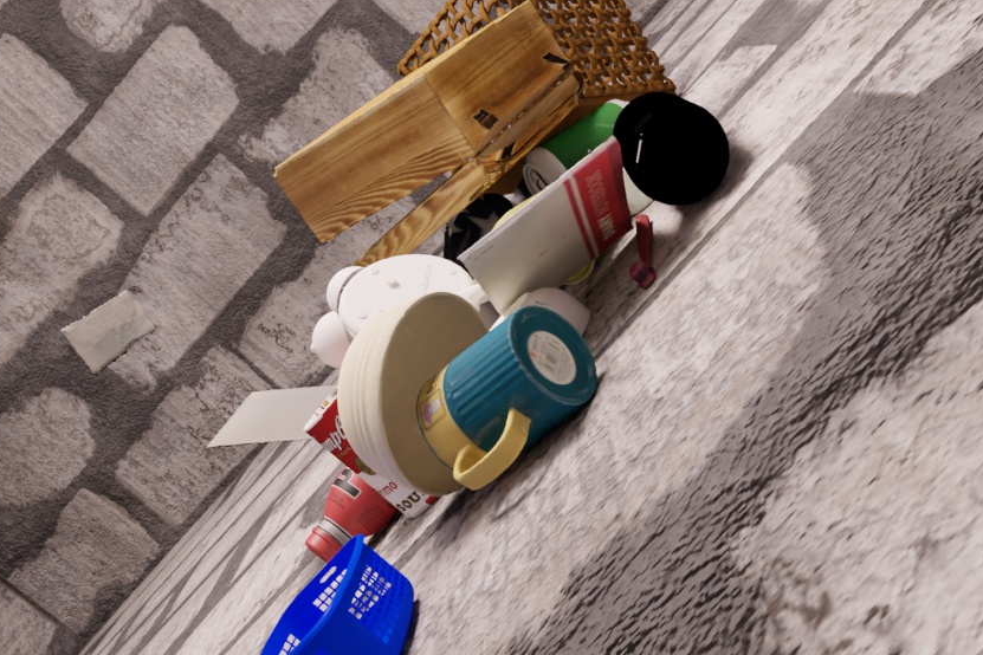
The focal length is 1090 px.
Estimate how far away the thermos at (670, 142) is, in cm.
93.0
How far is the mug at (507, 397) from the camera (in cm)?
74.4
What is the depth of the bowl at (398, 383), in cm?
82.5
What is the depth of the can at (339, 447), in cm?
91.6
